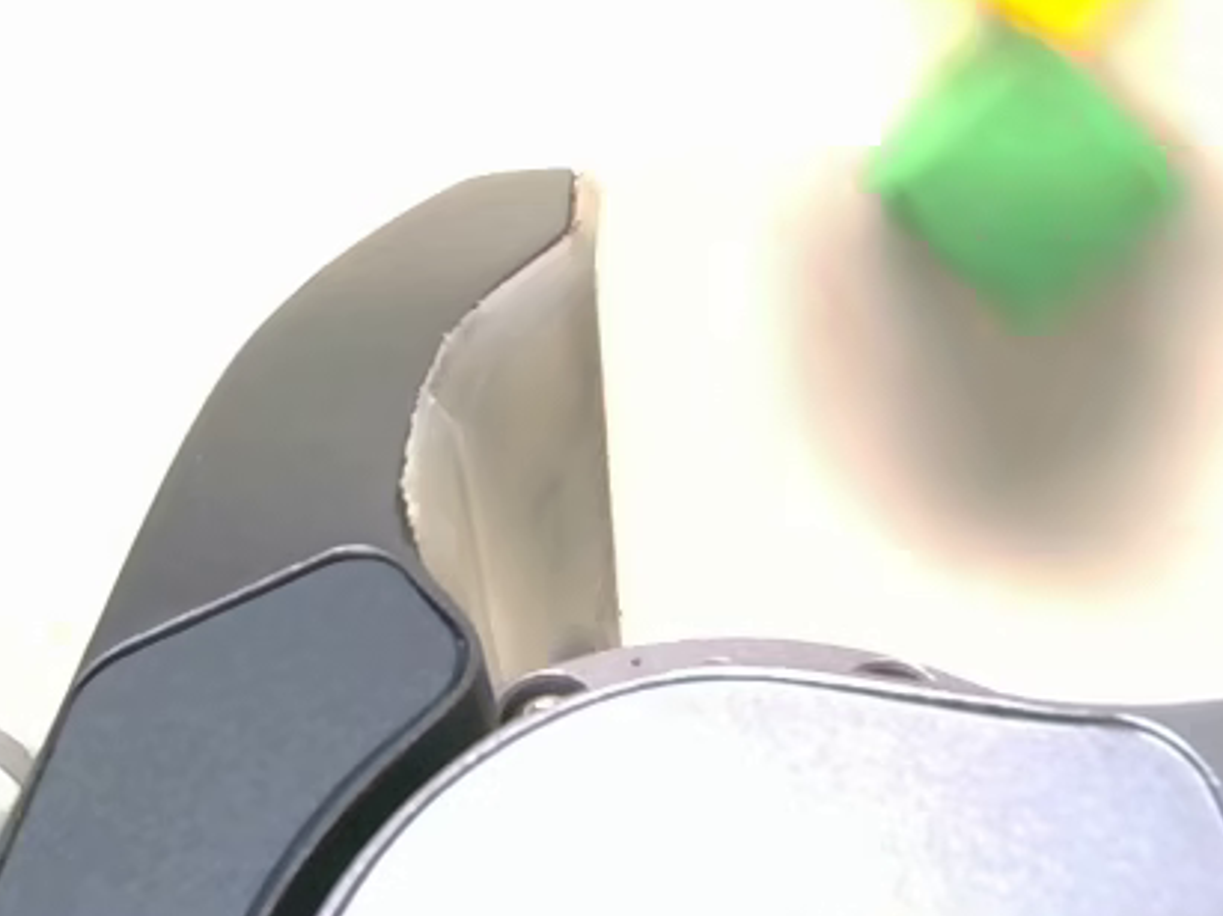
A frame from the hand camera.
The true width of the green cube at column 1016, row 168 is 50mm.
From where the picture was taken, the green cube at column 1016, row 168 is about 211mm away.
